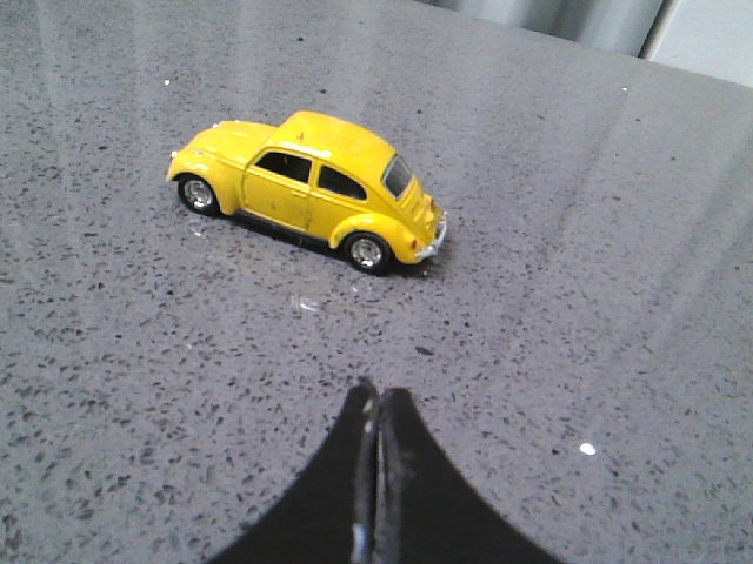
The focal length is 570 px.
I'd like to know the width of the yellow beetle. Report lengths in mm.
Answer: 47
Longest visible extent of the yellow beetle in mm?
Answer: 104
